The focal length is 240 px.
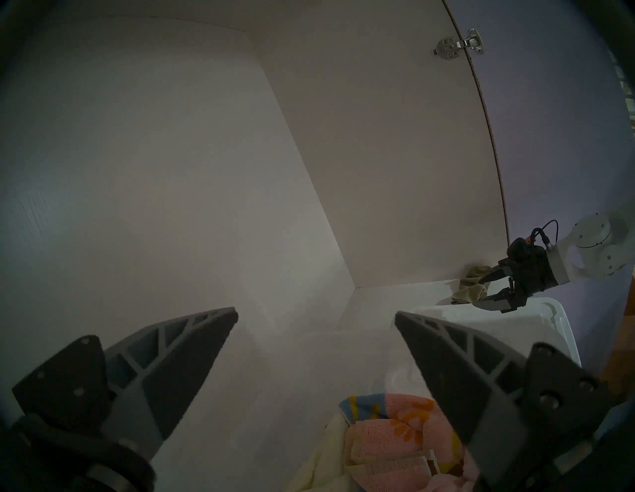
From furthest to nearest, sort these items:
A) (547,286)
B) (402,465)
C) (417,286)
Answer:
(417,286) → (547,286) → (402,465)

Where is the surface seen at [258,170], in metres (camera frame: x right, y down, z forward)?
(-0.146, -0.188, 0.598)

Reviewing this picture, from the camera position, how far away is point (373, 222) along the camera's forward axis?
77.7cm

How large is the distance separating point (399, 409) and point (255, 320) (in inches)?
13.04

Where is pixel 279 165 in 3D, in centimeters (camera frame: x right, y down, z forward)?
(-10.2, -22.6, 67.5)

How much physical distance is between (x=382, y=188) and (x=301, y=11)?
21.47 inches

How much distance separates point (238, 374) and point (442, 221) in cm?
65.4

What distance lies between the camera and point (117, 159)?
33.2 centimetres

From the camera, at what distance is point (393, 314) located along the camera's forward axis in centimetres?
72.8

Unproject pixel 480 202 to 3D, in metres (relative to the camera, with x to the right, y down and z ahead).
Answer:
(0.444, -0.113, 0.610)

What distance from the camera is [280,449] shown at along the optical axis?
17.18 inches

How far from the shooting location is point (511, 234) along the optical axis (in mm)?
606

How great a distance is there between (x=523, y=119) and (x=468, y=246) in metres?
0.367

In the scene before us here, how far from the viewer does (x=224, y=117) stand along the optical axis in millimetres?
529

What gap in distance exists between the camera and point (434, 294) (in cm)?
72.8

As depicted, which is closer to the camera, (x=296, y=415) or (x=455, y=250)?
(x=296, y=415)

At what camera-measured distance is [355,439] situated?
14.21 inches

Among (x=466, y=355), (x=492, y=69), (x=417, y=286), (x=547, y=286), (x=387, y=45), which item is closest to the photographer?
(x=466, y=355)

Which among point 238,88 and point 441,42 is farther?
point 238,88

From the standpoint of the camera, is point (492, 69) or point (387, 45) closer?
point (492, 69)

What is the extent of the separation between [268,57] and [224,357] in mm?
804

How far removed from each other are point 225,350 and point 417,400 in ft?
1.185

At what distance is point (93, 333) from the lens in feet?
0.895
